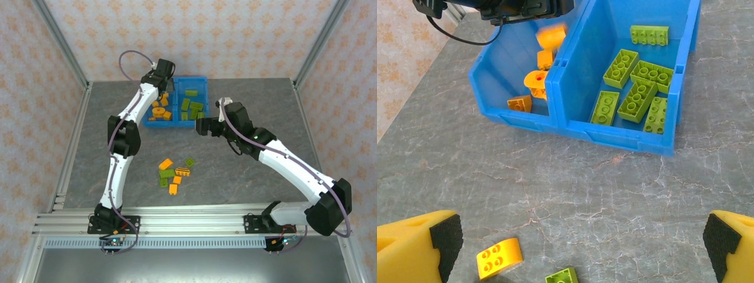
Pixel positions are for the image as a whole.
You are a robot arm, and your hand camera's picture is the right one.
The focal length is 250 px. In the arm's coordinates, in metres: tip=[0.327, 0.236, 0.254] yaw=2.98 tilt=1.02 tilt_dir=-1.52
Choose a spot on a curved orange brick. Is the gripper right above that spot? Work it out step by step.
Curved orange brick: pixel (498, 257)
Where the gripper would land: (648, 256)
Gap right in the picture ≈ -0.190 m
Gap up in the picture ≈ -0.001 m
Picture right, in the arm's axes = (cos(yaw), sin(yaw)) = (cos(2.98), sin(2.98)) = (-0.987, 0.161)
Picture up, in the arm's axes = (-sin(yaw), cos(yaw)) = (-0.161, -0.987)
Move = gap right × picture right + gap up × picture up = -0.190 × (-0.987, 0.161) + (-0.001) × (-0.161, -0.987) = (0.188, -0.030) m
New position = tip + move = (0.327, 0.236) + (0.188, -0.030) = (0.515, 0.206) m
Distance to move = √(0.188² + (-0.030)²) = 0.190 m
Lined up (within 0.02 m)? 0.190 ≥ 0.02, so no
